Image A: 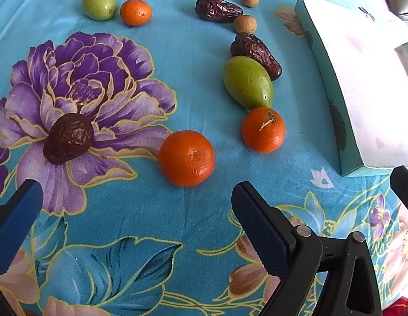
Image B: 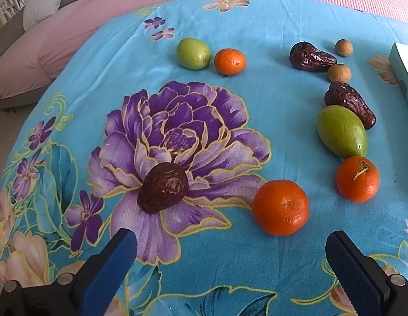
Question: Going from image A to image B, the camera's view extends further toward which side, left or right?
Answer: left

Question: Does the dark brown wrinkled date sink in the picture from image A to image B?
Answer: yes

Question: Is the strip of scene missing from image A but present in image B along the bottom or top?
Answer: top

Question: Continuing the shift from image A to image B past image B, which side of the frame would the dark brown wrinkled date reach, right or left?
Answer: right

